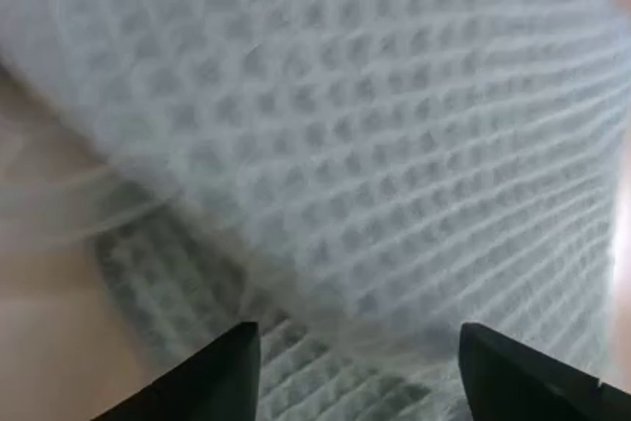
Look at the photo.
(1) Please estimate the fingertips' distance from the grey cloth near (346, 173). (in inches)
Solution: 1.5 in.
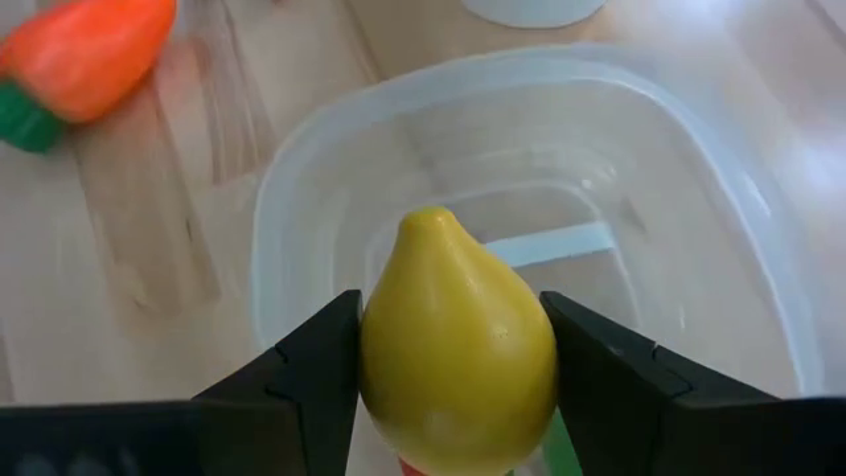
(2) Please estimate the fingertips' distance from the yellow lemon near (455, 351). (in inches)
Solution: 1.2 in.
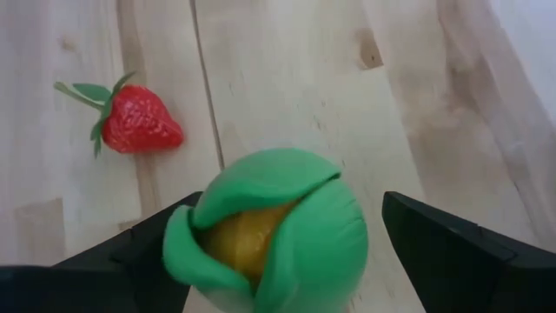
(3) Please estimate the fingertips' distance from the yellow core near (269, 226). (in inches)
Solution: 1.9 in.
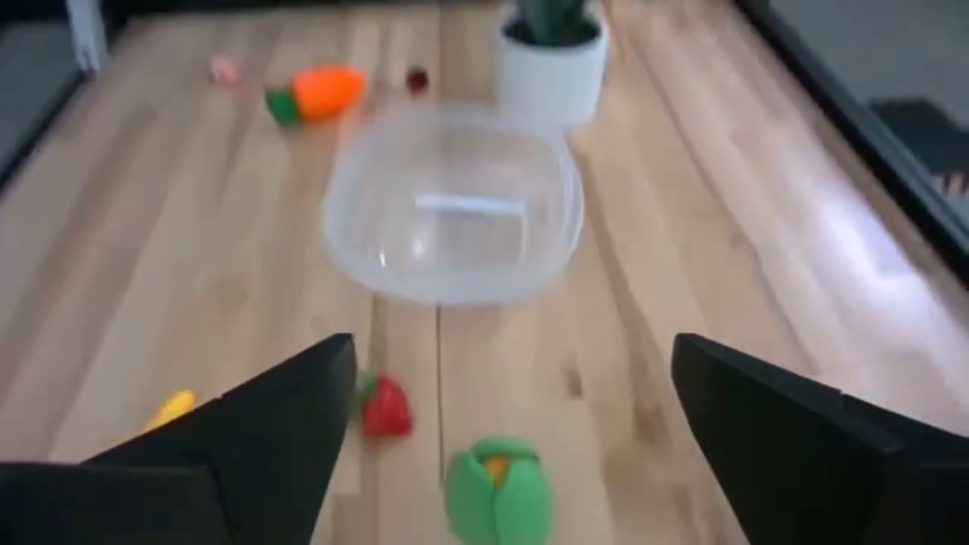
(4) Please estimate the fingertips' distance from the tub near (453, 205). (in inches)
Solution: 11.3 in.
